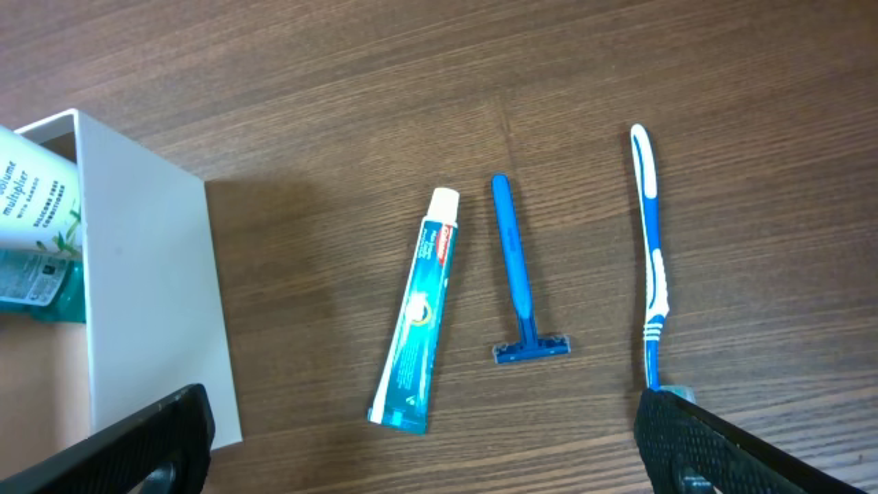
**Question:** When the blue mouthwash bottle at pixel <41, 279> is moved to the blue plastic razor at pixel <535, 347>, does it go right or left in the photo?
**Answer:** right

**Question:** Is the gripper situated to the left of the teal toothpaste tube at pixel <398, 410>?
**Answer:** no

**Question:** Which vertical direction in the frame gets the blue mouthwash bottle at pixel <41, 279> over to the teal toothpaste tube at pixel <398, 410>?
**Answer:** down

